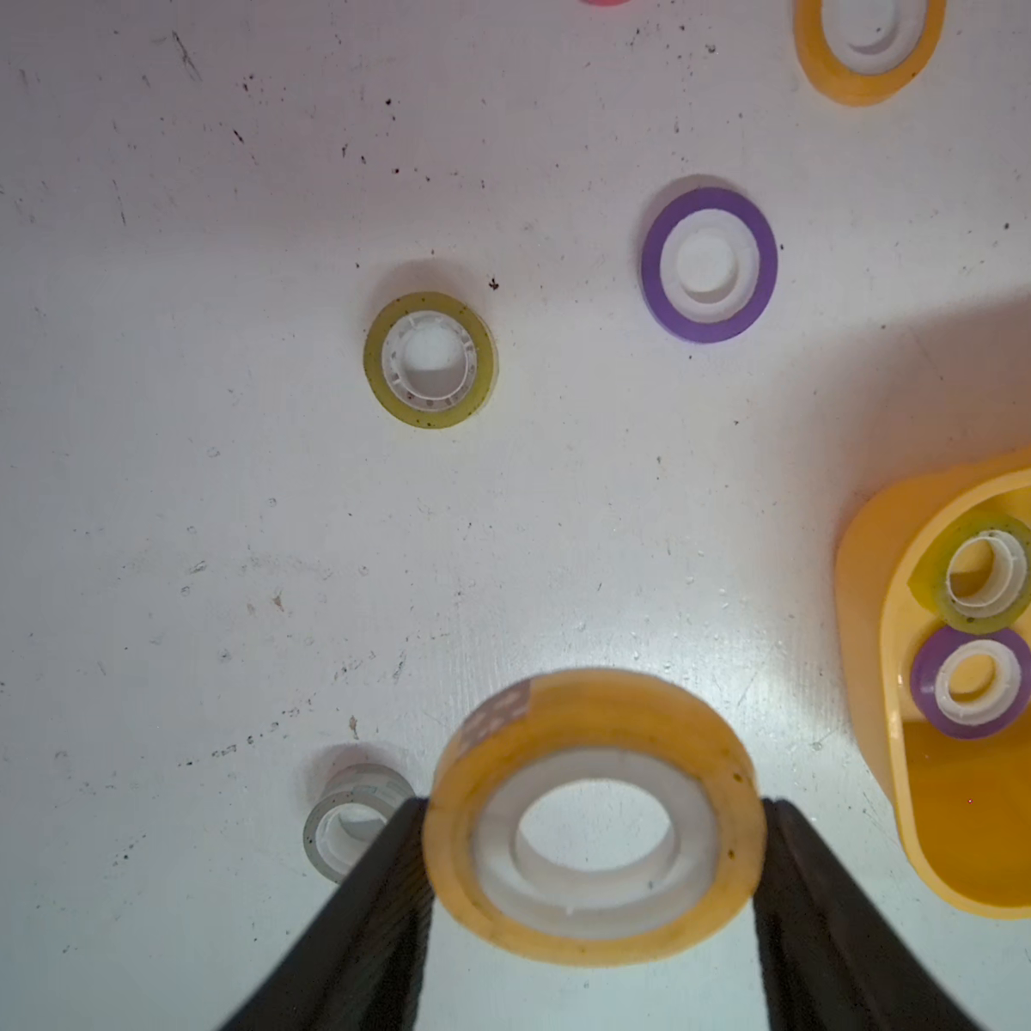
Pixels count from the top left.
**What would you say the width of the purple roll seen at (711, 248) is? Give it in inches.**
2.1

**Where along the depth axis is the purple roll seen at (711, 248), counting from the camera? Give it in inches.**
9.0

